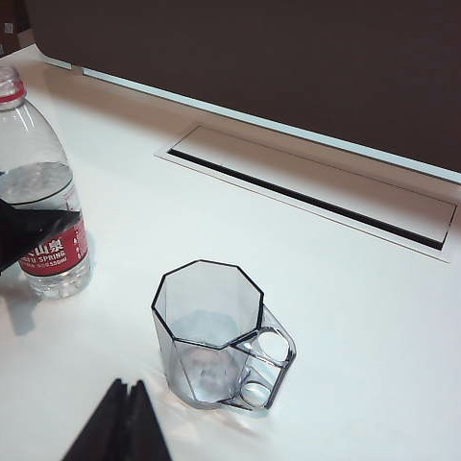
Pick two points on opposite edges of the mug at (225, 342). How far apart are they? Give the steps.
True size: about 12.2 cm
Edge pixels: (209, 261), (239, 407)
Apparent size = sqrt((239 - 209)^2 + (407 - 261)^2) = 149 px
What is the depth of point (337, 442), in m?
0.34
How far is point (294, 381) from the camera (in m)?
0.38
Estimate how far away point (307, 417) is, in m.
0.35
